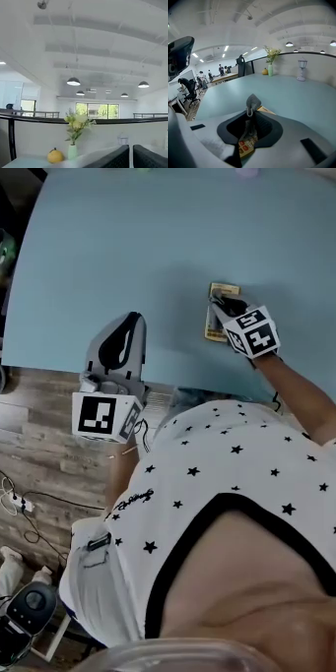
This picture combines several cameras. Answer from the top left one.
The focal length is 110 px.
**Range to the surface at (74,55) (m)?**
approx. 4.919 metres

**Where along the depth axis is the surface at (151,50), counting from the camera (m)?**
approx. 3.706 metres

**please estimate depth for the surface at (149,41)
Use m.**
approx. 3.157 metres

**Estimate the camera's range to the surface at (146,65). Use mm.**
approx. 4537 millimetres

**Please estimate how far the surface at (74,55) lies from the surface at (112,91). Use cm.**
approx. 301.5 centimetres

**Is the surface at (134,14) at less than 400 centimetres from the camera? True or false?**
true

